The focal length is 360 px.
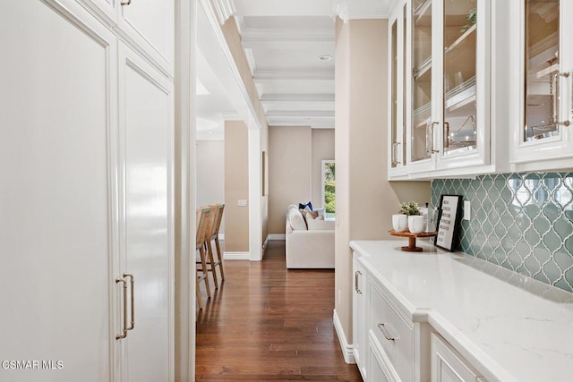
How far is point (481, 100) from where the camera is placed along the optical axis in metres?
1.35

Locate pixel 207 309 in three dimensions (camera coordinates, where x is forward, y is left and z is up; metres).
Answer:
(3.79, 0.83, -1.25)

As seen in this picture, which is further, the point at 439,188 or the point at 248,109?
the point at 248,109

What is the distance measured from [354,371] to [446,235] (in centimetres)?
116

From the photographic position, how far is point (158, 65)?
1.51 metres

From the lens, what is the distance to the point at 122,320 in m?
1.16

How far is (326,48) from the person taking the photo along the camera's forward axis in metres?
4.18

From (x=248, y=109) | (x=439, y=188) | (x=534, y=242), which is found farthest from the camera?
(x=248, y=109)

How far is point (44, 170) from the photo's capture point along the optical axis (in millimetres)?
807

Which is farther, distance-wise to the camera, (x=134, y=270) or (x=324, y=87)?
(x=324, y=87)

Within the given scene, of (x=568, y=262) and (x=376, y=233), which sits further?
(x=376, y=233)

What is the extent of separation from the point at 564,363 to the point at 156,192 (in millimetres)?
1385

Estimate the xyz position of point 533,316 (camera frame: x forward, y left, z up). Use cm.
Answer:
(111, -76, -39)

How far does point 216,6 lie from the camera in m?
2.49

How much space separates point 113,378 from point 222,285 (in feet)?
12.2

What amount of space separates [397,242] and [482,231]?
0.68 metres

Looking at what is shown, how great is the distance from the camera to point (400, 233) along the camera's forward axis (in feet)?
7.36

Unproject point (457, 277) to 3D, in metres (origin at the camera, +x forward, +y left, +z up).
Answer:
(1.59, -0.75, -0.38)

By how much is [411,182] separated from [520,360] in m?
1.90

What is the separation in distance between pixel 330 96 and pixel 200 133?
13.9ft

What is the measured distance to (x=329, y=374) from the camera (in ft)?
8.19

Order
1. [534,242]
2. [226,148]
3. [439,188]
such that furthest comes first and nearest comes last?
1. [226,148]
2. [439,188]
3. [534,242]

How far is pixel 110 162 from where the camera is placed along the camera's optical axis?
109 cm
